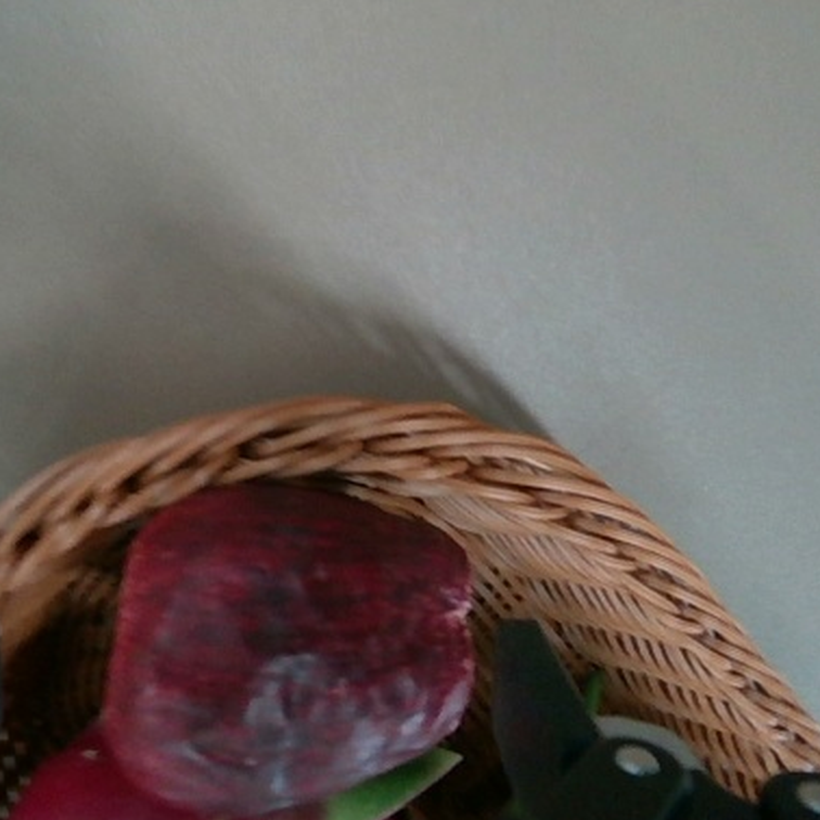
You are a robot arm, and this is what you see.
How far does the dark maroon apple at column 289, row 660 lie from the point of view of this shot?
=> around 16.1 centimetres
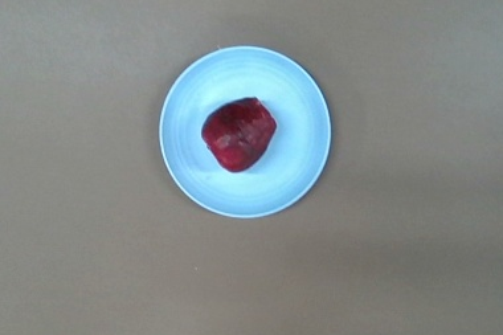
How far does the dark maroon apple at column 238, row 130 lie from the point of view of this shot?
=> around 55.0 centimetres
